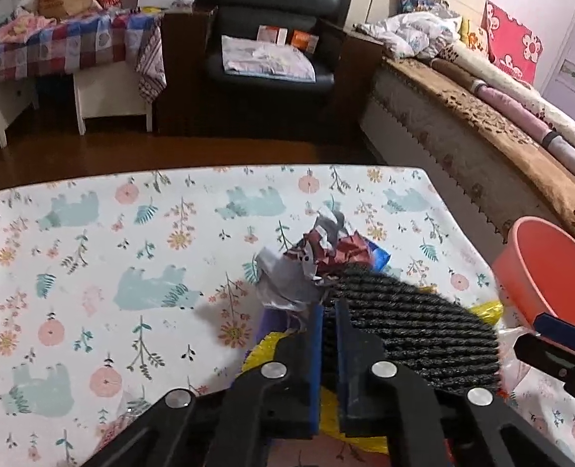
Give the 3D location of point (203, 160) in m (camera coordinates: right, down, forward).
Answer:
(-0.329, -0.280, 1.148)

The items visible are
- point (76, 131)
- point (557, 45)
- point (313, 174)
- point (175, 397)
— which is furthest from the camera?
point (557, 45)

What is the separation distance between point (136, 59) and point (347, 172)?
1.080 m

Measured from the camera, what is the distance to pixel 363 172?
345 mm

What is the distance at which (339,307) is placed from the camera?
0.372 feet

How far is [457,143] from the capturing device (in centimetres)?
80.8

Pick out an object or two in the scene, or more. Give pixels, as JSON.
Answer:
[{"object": "black foam net", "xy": [419, 336]}]

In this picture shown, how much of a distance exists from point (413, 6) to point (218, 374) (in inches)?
75.76

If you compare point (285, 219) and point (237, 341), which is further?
point (285, 219)

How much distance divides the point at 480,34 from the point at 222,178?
2.169m

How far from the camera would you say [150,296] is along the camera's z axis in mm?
205

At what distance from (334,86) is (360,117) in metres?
0.219

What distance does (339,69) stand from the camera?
3.688 ft

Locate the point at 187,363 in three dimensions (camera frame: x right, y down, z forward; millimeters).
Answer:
(-66, 82, 178)

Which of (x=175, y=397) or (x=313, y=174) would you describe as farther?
(x=313, y=174)

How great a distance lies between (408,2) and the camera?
1.299 metres

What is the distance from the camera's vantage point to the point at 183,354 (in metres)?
0.181

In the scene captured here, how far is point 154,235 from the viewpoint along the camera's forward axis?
241 millimetres
